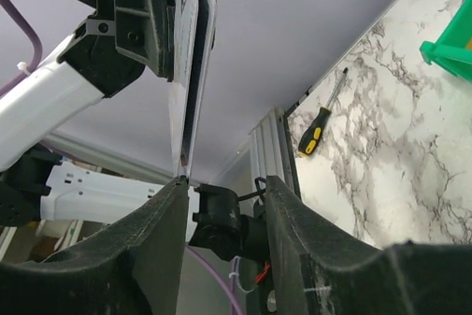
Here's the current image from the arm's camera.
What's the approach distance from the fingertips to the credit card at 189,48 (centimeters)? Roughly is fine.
1 cm
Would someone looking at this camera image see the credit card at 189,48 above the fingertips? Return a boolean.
true
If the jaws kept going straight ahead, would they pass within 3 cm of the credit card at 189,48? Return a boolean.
false
